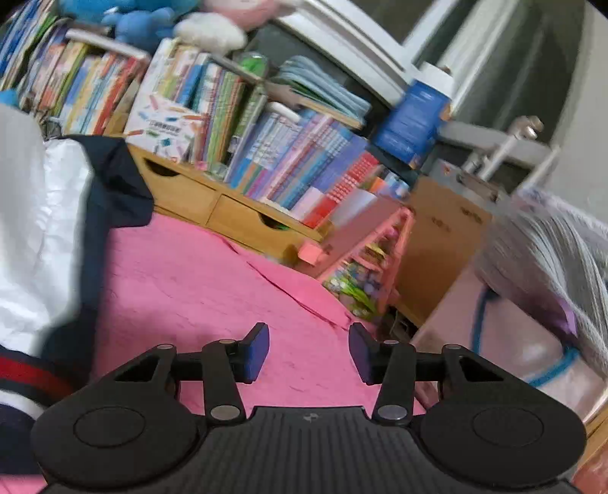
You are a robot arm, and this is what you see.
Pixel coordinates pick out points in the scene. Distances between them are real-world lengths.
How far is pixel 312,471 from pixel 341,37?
75.5 centimeters
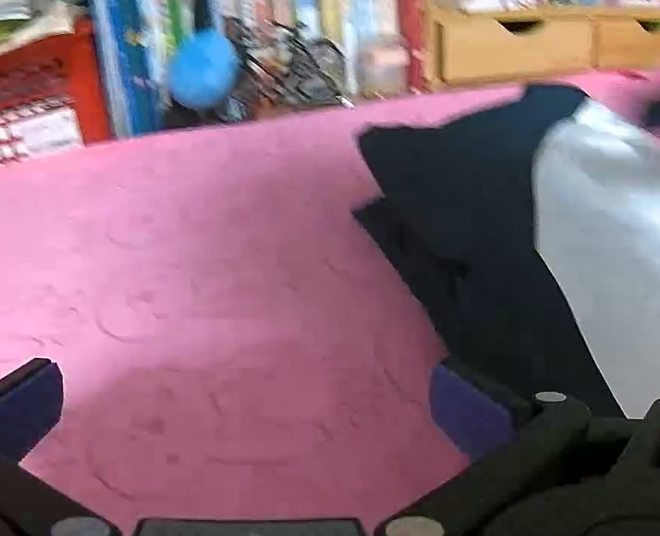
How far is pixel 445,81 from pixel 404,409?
47.5 centimeters
